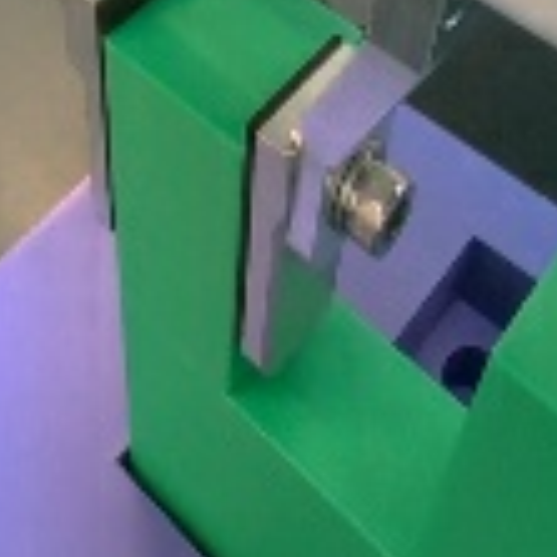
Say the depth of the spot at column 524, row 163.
32.5 cm

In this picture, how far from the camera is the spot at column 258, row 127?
12.2 cm

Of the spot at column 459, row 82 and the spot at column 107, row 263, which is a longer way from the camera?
the spot at column 459, row 82

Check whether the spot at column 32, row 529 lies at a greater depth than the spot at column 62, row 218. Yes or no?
no

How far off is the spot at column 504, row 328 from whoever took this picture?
24.2 cm

